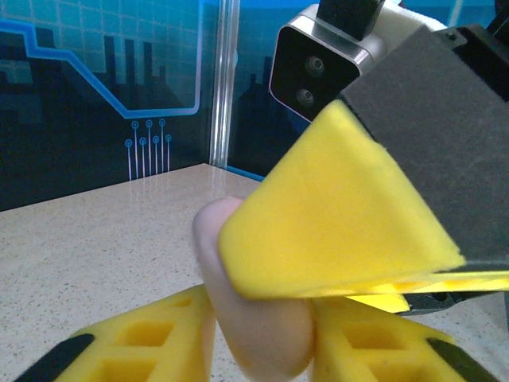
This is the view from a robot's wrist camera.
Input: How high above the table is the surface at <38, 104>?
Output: 172 mm
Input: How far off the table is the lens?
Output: 260 mm
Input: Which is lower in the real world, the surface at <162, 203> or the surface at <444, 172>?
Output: the surface at <162, 203>
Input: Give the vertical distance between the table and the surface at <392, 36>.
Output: 278 mm
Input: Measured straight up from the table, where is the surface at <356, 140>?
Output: 251 mm
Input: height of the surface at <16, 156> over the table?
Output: 89 mm
